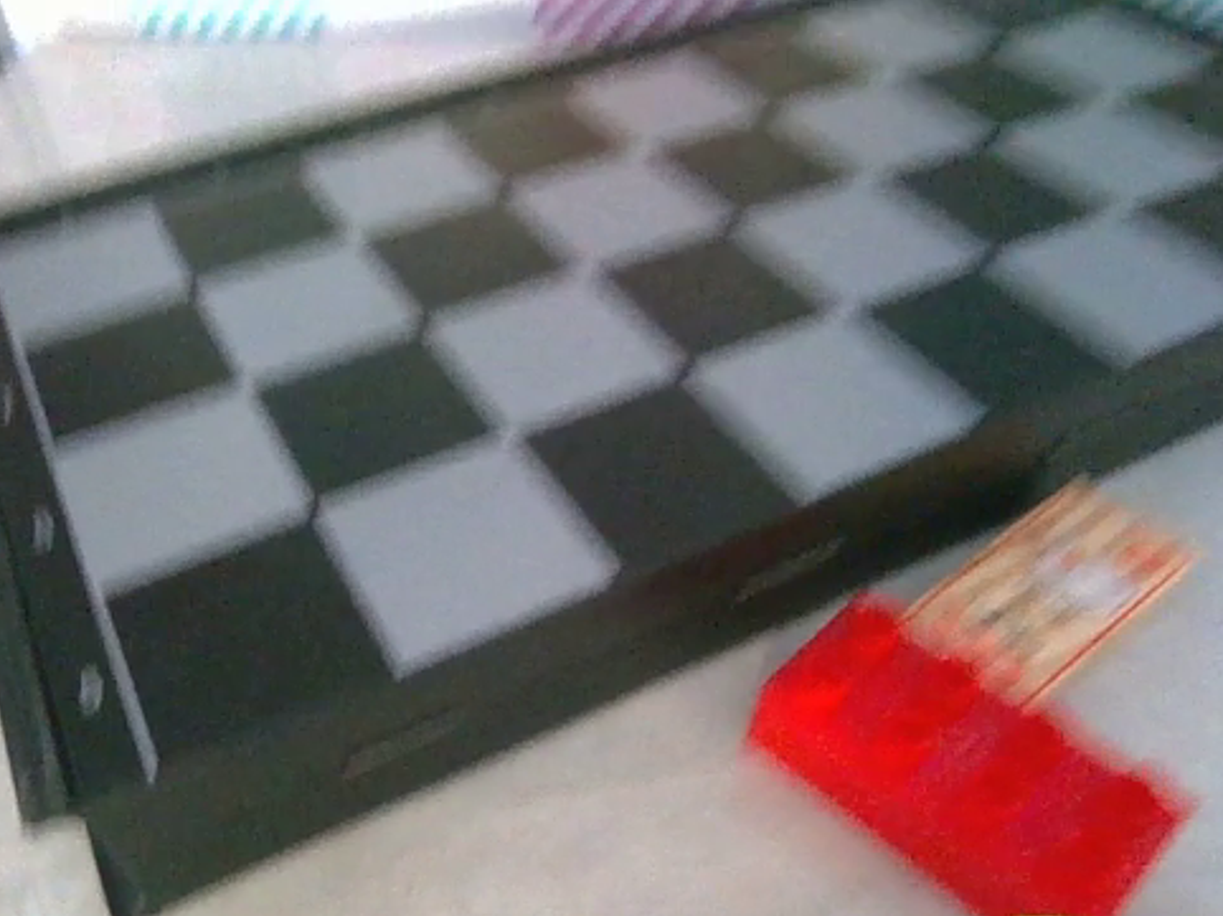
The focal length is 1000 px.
1. distance from camera to the checkerboard at pixel (518, 422)?
a. 38 cm
b. 10 cm
c. 77 cm
d. 19 cm
d
2. Would the red block at pixel (962, 777) make it through a 5.1 cm-wide passage?
a. No
b. Yes
b
3. What depth does the camera see the red block at pixel (962, 777) at?
a. 16 cm
b. 31 cm
a
